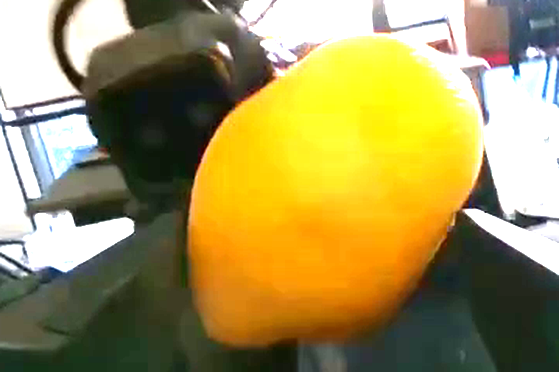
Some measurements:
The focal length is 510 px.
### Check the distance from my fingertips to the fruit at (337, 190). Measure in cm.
1.7 cm.

